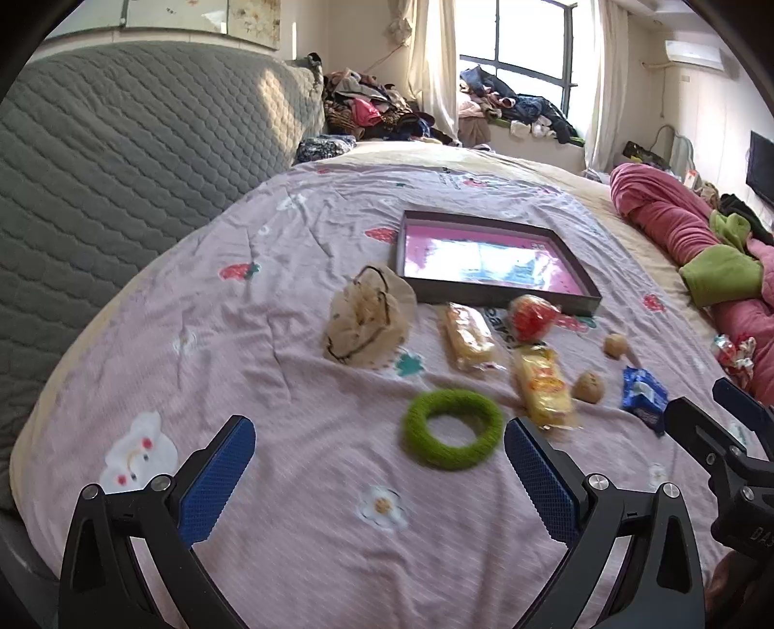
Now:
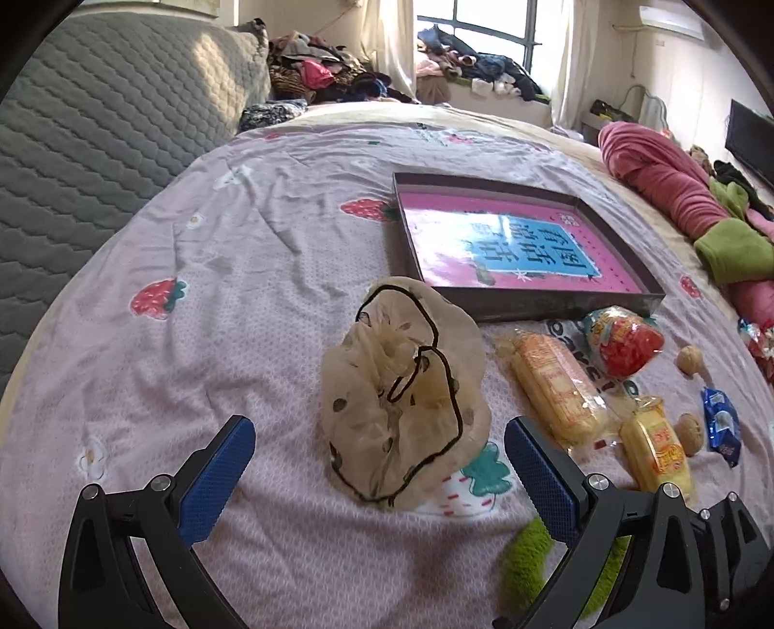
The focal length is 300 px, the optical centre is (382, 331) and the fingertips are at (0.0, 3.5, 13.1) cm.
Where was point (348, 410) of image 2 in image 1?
[339, 320]
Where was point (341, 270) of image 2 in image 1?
[356, 268]
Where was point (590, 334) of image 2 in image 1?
[510, 313]
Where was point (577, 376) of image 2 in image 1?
[488, 332]
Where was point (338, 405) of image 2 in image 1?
[335, 316]
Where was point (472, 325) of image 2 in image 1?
[410, 289]
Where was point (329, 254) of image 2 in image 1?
[350, 259]
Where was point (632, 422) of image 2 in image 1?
[520, 359]
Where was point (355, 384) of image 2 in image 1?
[345, 309]
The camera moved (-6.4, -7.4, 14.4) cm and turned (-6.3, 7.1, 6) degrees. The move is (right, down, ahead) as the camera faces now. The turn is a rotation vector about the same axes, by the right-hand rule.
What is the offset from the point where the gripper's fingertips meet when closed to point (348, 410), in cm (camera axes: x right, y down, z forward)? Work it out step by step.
Match in image 1: (339, 320)
Lens distortion: small
Without the rotation = (339, 320) rotated by (6.3, -7.1, -6) degrees = (297, 293)
Disparity in y = 293 - 410 = -117 px
Pixels from centre = 293 - 331 = -38 px
Depth = (focal length × move down - pixels from centre × move ahead) / disparity = (300 × (-7.4) - (-38) × 14.4) / (-117) = (-2220 - (-547.2)) / (-117) = -1672.8 / (-117) = 14.3 cm
Right of the camera ≈ -1.7 cm
Down from the camera ≈ 3.9 cm
From the fingertips = (right, down, depth) - fingertips = (-1.7, 3.9, 14.3) - (0.0, 3.5, 13.1) = (-1.7, 0.4, 1.2) cm
Would the fingertips close on that exact spot? maybe
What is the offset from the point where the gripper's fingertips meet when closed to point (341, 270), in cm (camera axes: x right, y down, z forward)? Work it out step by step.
Match in image 1: (356, 268)
Lens distortion: small
Without the rotation = (356, 268) rotated by (6.3, -7.1, -6) degrees = (308, 236)
Disparity in y = 236 - 270 = -34 px
Pixels from centre = 236 - 331 = -95 px
Depth = (focal length × move down - pixels from centre × move ahead) / disparity = (300 × (-7.4) - (-95) × 14.4) / (-34) = (-2220 - (-1368)) / (-34) = -852 / (-34) = 25.1 cm
Right of the camera = (x - centre x) × depth / focal length = (341 - 382) × 25.1 / 300 = -3.4 cm
Down from the camera = (y - centre y) × depth / focal length = (270 - 331) × 25.1 / 300 = -5.1 cm
From the fingertips = (right, down, depth) - fingertips = (-3.4, -5.1, 25.1) - (0.0, 3.5, 13.1) = (-3.4, -8.6, 12.0) cm
Would the fingertips close on that exact spot? no
